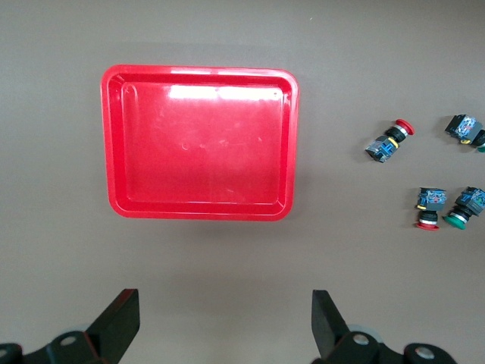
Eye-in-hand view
The along-axis distance from the fingertips to the red tray @ (x=201, y=138) works out to 38 cm.
From the hand's current position, the red tray @ (x=201, y=138) is to the left.
In the wrist view, the vertical jog that puts the tool tip in line with the red tray @ (x=201, y=138) is 11 cm up.
